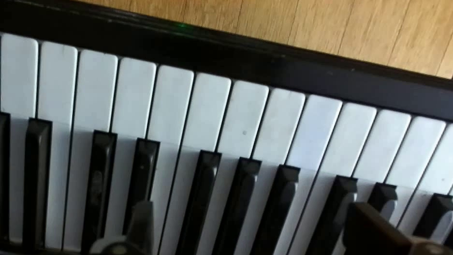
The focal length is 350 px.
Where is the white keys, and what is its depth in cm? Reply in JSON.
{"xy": [132, 96], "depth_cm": 22.3}
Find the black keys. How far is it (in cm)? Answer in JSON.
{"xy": [198, 208], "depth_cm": 24.7}
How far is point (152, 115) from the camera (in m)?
0.227
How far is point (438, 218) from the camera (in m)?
0.245
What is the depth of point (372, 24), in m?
0.887
